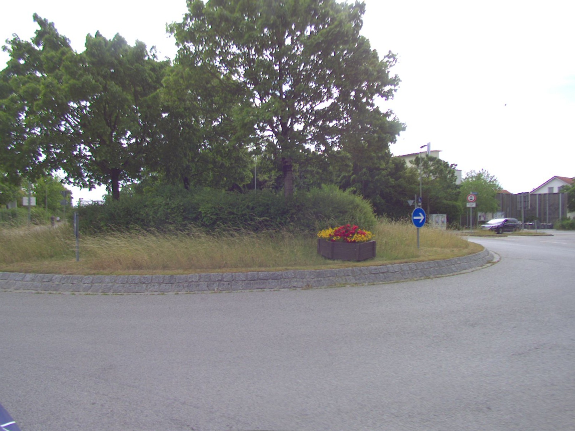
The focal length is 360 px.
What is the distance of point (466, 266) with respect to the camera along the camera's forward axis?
336 inches

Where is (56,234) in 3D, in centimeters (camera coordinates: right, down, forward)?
(-678, 55, 1008)

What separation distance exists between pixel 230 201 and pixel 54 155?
6.96 meters

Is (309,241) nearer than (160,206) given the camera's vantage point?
Yes

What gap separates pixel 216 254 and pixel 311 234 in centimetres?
389

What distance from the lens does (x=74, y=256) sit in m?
7.56

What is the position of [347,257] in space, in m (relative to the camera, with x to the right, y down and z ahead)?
(1.22, 0.84, 7.44)

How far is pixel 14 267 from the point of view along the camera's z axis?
22.4 ft

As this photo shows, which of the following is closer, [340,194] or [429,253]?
[429,253]

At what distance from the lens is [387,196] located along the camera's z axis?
37912mm

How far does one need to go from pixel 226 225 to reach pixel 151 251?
13.4 feet

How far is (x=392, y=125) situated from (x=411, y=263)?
15.1 feet

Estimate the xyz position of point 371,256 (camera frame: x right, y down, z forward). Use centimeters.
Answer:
(172, 84, 759)

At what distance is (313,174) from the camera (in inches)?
553

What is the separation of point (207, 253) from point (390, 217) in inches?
331

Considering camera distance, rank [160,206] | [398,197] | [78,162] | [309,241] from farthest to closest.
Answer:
[398,197] > [78,162] > [160,206] > [309,241]

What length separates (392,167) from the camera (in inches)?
1472

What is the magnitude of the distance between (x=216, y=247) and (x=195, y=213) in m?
3.84

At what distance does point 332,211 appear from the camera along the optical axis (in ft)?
38.9

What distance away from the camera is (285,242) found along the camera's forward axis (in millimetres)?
9393

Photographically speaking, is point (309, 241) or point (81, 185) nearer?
point (309, 241)

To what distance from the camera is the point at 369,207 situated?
13771mm

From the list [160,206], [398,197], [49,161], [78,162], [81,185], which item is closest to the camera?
[160,206]
